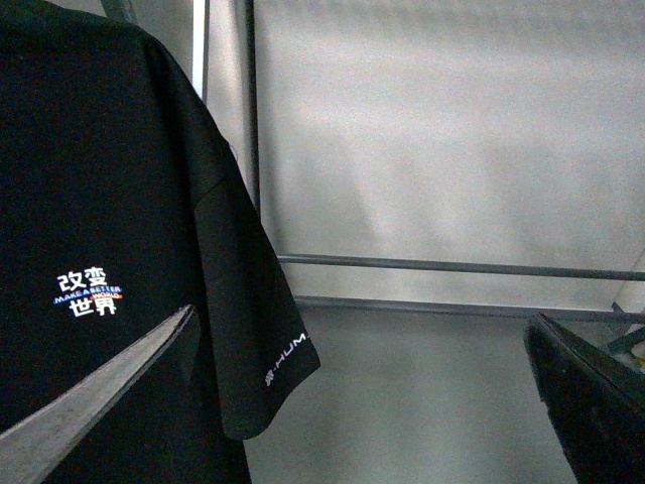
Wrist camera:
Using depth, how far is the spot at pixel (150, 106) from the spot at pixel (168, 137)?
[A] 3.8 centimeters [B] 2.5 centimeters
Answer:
B
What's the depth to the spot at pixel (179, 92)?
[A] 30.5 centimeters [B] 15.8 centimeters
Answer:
A
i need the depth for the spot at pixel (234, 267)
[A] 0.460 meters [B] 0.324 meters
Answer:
B
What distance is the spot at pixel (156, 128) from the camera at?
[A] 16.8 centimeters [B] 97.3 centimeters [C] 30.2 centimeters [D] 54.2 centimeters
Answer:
C
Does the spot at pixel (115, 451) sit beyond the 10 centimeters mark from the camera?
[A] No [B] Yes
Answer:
A
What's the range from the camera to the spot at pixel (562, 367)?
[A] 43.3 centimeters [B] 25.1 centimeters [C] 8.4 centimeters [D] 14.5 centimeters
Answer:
C
